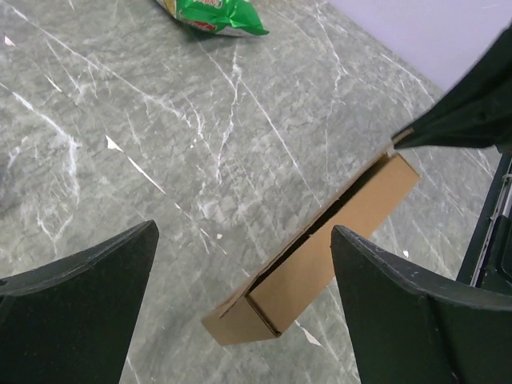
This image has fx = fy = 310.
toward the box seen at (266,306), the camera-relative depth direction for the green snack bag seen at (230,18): closer
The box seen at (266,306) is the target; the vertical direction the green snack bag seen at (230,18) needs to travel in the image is down.
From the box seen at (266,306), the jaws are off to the left as seen in the photo.
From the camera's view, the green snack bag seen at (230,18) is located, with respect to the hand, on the left.
